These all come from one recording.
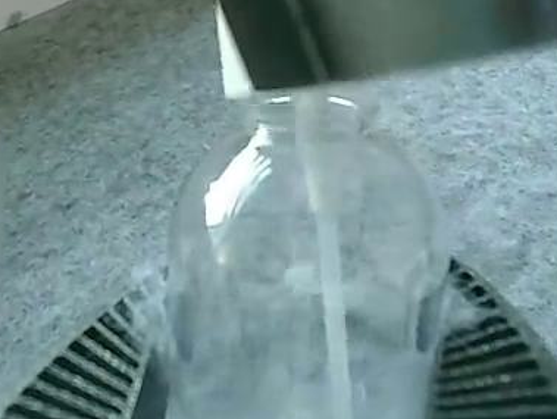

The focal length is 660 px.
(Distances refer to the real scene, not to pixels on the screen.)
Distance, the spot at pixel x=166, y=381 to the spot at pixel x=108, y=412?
1.5 centimetres

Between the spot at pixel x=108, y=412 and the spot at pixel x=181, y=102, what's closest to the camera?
the spot at pixel x=108, y=412

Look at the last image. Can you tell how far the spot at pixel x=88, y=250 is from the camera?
29.0 centimetres

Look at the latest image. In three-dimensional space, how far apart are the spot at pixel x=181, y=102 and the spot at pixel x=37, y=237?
11.8 centimetres

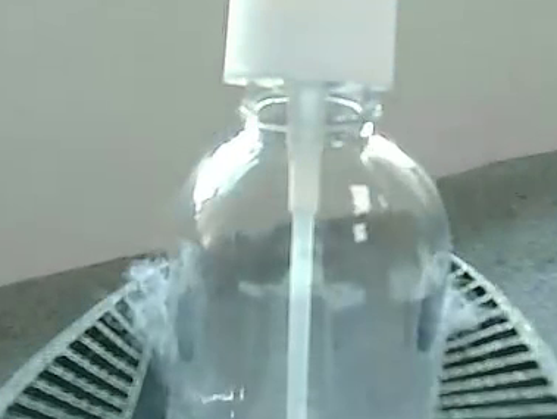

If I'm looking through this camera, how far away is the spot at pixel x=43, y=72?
41.8 centimetres

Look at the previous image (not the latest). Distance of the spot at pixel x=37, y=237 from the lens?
29.8 centimetres

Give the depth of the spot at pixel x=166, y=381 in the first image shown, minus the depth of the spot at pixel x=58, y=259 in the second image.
-35.7 centimetres

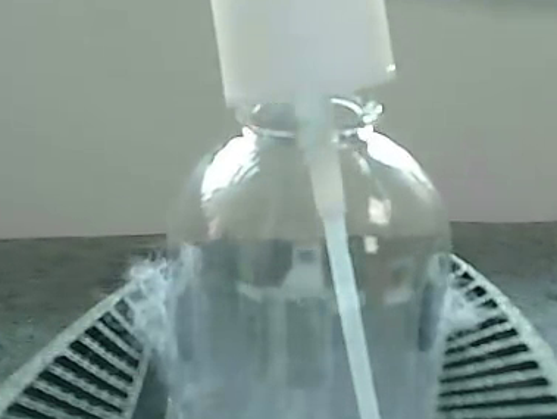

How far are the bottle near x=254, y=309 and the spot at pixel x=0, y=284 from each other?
34.6 centimetres

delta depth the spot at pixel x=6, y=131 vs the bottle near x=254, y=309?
31.9 centimetres

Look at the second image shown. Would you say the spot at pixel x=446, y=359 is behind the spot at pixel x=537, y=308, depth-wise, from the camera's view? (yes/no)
no

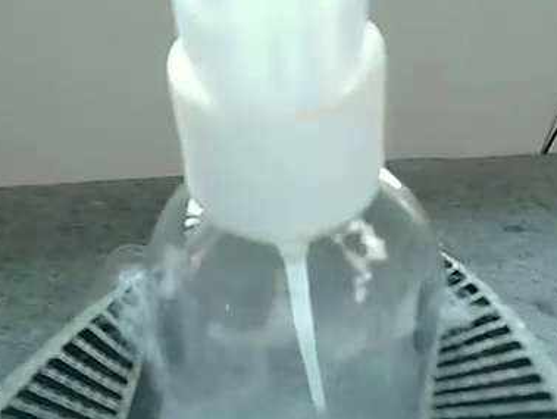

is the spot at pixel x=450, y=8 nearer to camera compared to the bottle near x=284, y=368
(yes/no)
no

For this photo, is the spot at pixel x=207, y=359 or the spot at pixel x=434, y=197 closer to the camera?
the spot at pixel x=207, y=359

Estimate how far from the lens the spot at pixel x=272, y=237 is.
10.0 centimetres

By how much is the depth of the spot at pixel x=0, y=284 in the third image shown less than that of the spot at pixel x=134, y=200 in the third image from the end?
6.9 centimetres

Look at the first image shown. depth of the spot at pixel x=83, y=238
29.5 centimetres

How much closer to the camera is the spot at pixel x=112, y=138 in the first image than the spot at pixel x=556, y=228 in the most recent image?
18.0 centimetres

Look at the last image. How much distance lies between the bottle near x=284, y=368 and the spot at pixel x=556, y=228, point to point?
47.3 centimetres

